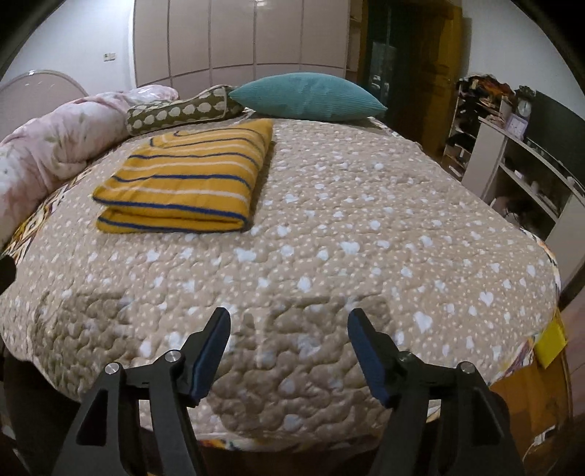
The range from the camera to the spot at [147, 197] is 8.2 in.
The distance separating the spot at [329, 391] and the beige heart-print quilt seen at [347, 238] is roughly 5.6 in.
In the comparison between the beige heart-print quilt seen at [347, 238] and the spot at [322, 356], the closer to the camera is the spot at [322, 356].
